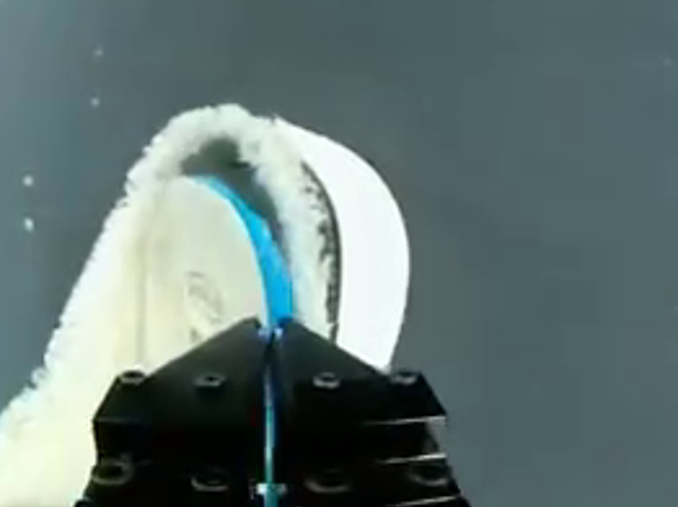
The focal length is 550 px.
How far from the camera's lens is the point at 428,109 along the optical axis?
15.7 centimetres

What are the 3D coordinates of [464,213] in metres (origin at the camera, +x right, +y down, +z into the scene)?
(0.037, -0.011, 0.158)

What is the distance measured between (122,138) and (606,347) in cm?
18.2

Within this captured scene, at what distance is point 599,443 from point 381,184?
10.9 cm

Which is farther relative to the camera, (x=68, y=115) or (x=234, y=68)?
(x=68, y=115)

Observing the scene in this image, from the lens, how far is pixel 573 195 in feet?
0.485

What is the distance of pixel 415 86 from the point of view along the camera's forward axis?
0.157m

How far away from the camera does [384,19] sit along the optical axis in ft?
0.516

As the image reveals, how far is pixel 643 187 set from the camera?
141mm

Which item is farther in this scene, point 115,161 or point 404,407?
point 115,161

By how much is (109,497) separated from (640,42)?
0.547ft

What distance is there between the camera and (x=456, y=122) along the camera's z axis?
0.155m

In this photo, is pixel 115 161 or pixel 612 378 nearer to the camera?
pixel 612 378

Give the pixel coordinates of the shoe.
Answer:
(91, 378)

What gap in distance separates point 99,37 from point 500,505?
228mm

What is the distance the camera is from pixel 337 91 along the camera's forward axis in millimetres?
165

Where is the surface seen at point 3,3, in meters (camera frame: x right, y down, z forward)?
(-0.162, -0.115, 0.208)

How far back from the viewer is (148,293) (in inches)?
5.35

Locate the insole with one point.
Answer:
[241, 252]
